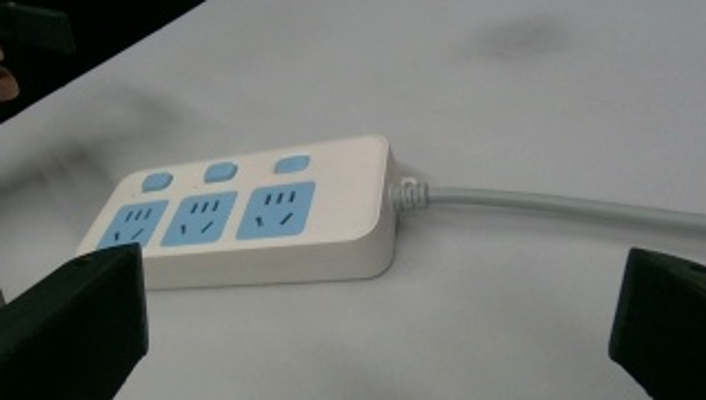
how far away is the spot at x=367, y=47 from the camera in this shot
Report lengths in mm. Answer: About 361 mm.
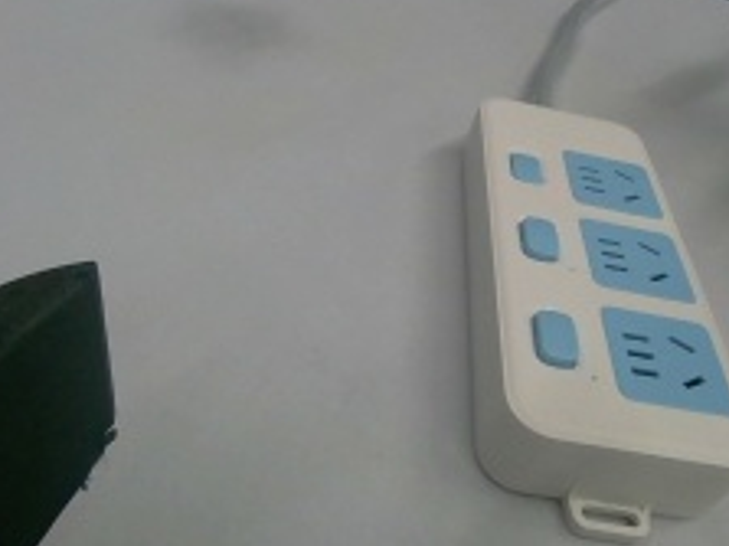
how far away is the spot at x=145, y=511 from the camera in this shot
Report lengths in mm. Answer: About 170 mm.
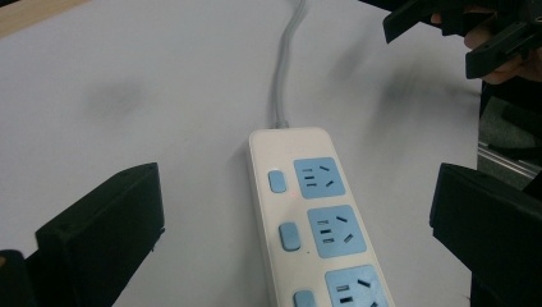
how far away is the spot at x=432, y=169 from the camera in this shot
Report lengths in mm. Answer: About 267 mm.
